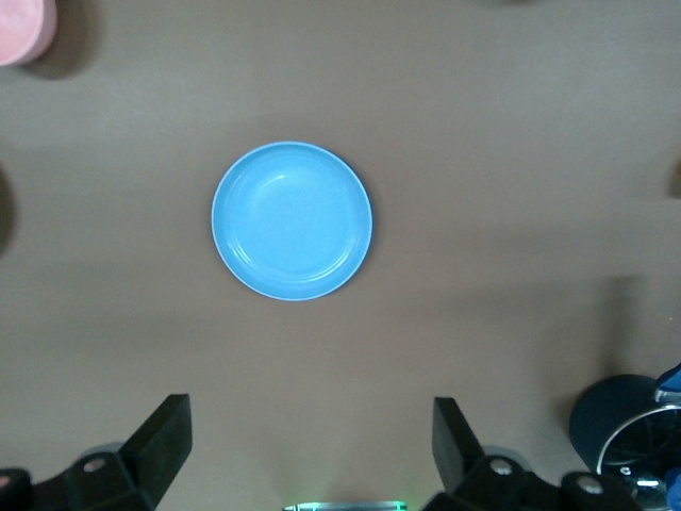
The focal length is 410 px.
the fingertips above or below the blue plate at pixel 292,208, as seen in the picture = below
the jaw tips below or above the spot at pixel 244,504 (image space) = above
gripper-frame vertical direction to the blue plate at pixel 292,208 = up
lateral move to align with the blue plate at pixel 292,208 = 5.1 cm left
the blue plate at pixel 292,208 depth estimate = 52.4 cm
